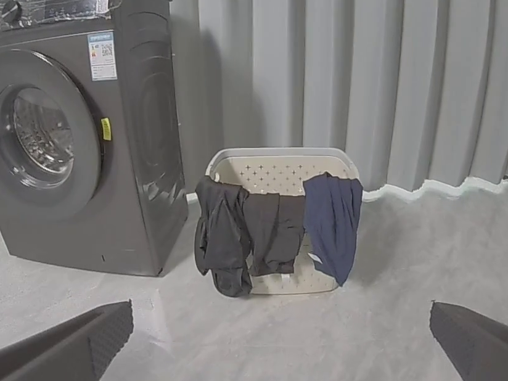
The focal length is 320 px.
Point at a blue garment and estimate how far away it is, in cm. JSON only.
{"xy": [333, 200], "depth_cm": 70.8}
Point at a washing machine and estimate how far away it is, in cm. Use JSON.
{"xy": [66, 77], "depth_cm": 66.2}
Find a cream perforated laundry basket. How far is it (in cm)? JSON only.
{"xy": [259, 170], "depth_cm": 99.2}
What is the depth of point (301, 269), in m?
0.80
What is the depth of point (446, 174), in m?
1.40
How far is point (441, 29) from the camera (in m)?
1.17
